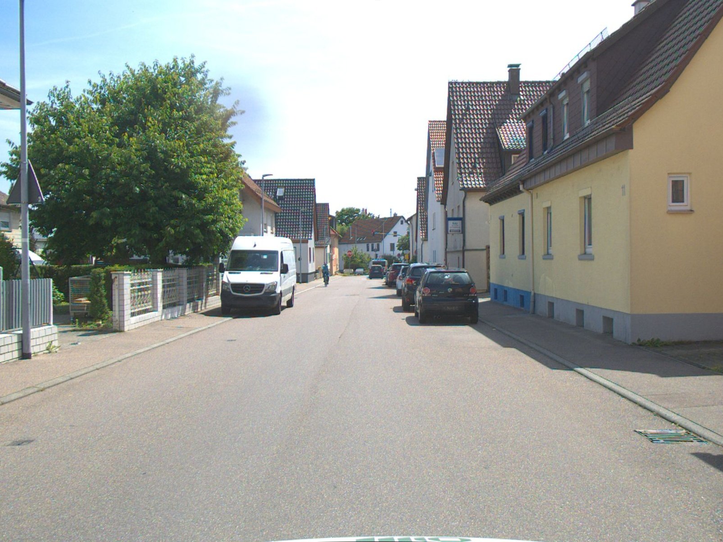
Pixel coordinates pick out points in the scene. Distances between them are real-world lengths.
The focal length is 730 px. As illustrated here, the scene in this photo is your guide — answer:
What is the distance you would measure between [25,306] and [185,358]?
9.19 ft

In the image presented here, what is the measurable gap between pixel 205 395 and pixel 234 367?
2550 mm

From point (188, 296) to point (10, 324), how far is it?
12.4 metres

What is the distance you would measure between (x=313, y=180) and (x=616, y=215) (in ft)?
195

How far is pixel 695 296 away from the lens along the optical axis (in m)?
13.3

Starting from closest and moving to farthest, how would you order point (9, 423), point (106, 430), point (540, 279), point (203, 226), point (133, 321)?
point (106, 430) → point (9, 423) → point (133, 321) → point (540, 279) → point (203, 226)

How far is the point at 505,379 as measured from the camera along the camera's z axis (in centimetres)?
991

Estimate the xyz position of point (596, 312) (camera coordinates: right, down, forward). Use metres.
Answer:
(5.00, 0.84, 15.44)

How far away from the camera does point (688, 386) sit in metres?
8.47

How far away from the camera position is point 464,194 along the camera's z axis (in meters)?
37.0

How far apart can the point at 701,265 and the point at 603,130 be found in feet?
9.96

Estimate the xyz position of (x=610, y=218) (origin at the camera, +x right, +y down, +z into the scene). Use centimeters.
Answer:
(496, -100, 1446)

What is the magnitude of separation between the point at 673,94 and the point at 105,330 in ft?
44.6

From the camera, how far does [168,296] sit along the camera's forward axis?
73.4 feet

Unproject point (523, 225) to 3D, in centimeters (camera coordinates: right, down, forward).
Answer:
(519, -141, 2336)

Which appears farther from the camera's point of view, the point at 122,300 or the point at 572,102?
the point at 572,102

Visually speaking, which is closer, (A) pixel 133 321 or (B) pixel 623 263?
(B) pixel 623 263

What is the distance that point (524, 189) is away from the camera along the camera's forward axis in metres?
21.2

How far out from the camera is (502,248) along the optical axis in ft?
88.2

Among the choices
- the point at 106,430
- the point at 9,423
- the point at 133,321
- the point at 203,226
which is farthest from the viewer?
the point at 203,226

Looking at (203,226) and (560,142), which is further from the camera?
(203,226)

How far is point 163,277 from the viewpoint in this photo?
21823 millimetres

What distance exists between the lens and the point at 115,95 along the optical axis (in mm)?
24633
